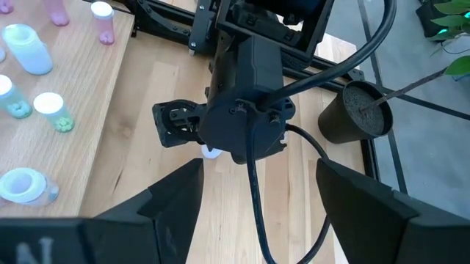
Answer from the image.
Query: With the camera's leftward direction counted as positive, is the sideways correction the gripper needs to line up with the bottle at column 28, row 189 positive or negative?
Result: positive
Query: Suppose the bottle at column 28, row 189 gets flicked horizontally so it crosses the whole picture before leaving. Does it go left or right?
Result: right
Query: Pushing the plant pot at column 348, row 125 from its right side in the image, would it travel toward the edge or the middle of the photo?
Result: the middle
